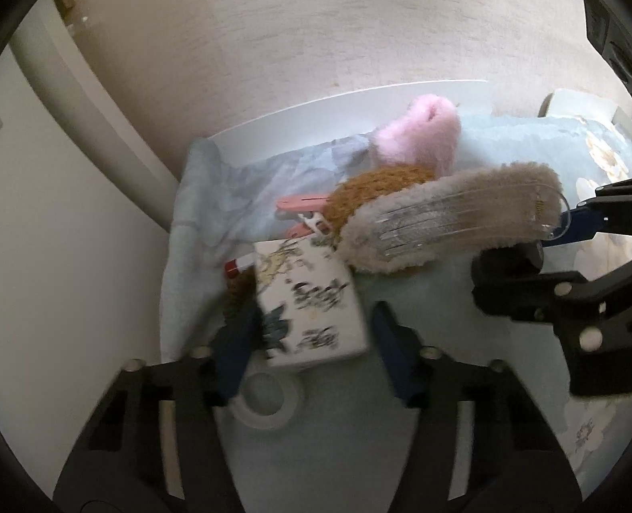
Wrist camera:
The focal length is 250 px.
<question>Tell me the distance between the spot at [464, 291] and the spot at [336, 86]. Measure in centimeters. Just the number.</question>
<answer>18.8</answer>
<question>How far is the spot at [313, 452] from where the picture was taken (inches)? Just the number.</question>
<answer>4.4</answer>
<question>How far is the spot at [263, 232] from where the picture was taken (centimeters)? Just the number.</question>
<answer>18.5</answer>
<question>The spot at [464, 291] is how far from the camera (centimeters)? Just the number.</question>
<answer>14.2</answer>
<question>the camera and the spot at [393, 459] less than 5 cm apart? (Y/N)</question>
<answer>N</answer>
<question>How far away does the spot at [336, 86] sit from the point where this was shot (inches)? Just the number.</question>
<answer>6.8</answer>
